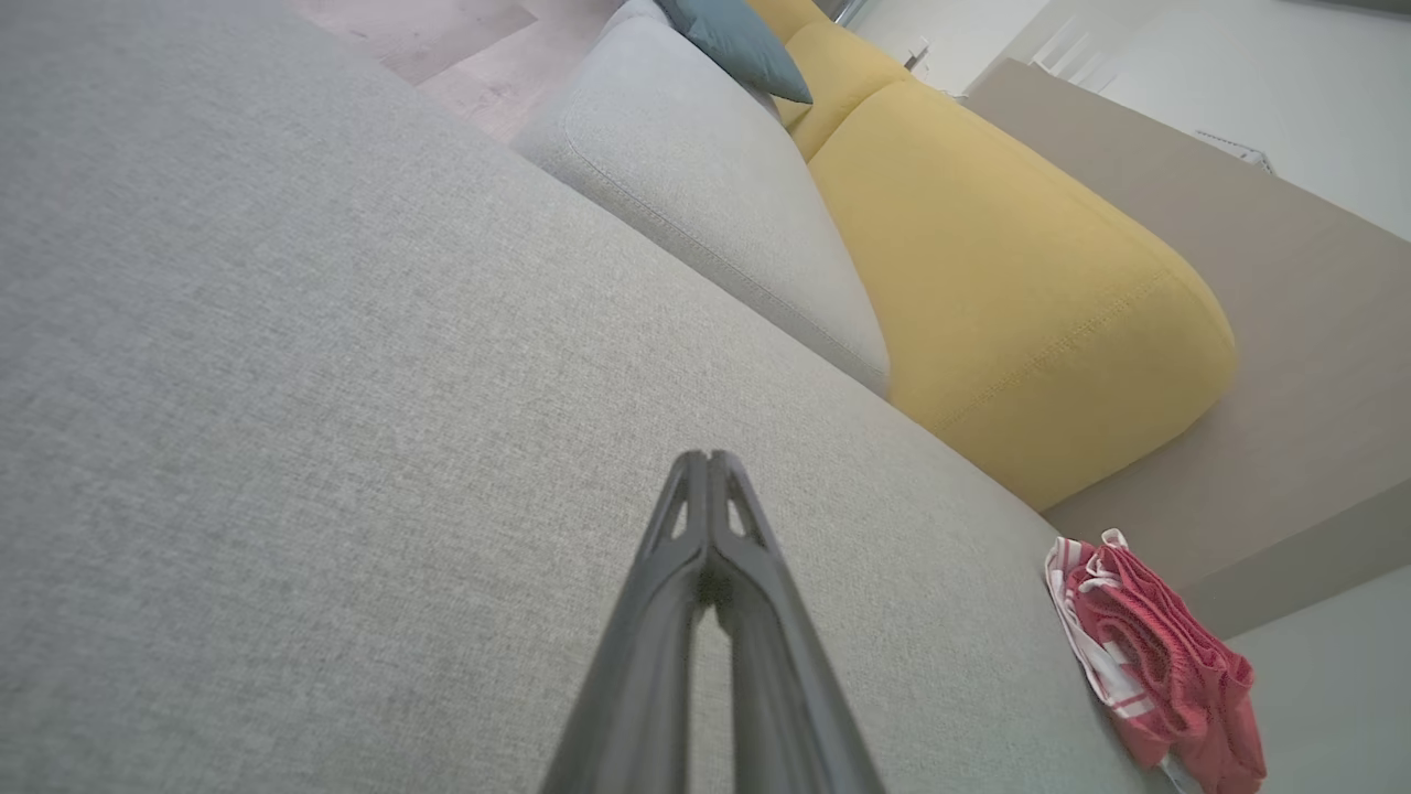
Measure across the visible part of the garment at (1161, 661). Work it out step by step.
Actual size ~ 8.7 cm
Edge pixels: (1099, 698), (1210, 634)
Apparent size = sqrt((1210 - 1099)**2 + (698 - 634)**2) = 128 px
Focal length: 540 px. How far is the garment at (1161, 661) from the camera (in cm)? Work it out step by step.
Depth = focal length * actual size / apparent size = 540 * 8.7 / 128 = 36.7 cm
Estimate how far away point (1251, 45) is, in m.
1.199
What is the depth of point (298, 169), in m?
0.227
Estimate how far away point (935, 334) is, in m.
0.796
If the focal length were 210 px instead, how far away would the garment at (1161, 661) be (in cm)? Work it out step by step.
Depth = focal length * actual size / apparent size = 210 * 8.7 / 128 = 14.3 cm
